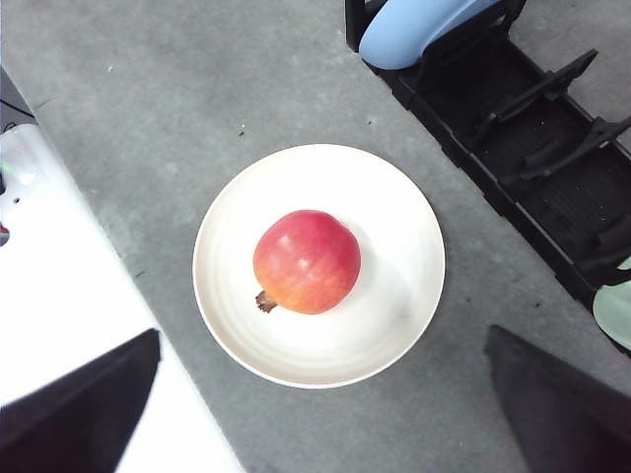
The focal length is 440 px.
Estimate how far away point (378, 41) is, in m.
0.33
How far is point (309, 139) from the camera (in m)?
0.42
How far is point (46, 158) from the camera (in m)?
0.43
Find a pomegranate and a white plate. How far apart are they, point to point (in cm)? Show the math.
Pomegranate: at (308, 260), depth ≈ 30.6 cm
White plate: at (338, 347), depth ≈ 34.9 cm
Difference in the image plane ≈ 7.4 cm
Depth difference = 34.9 - 30.6 = 4.3 cm
Total distance = √(difference in the image plane² + depth difference²) = √(7.4² + 4.3²) = 8.6 cm
